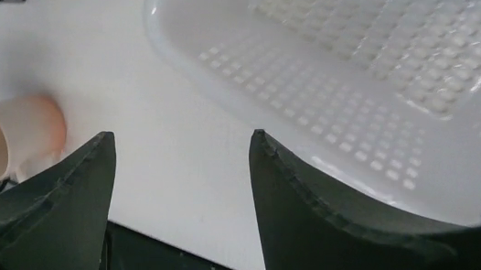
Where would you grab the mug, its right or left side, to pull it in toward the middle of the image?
Right
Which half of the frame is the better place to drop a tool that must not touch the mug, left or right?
Right
